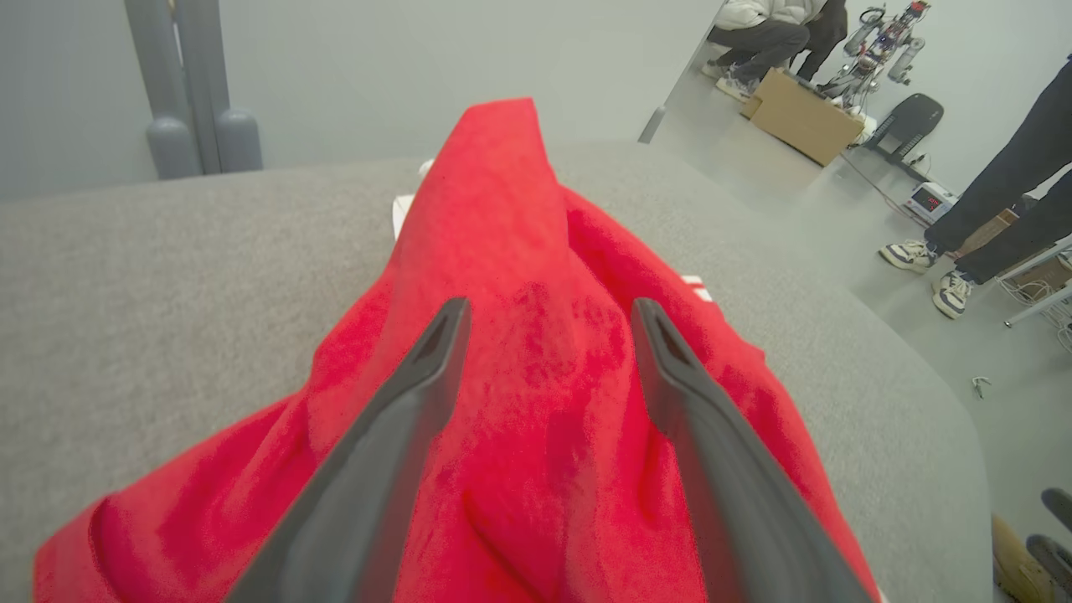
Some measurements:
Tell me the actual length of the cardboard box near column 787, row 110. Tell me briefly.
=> It measures roughly 23.3 inches.
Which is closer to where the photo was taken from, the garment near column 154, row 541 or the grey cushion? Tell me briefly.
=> The garment is nearer the lens.
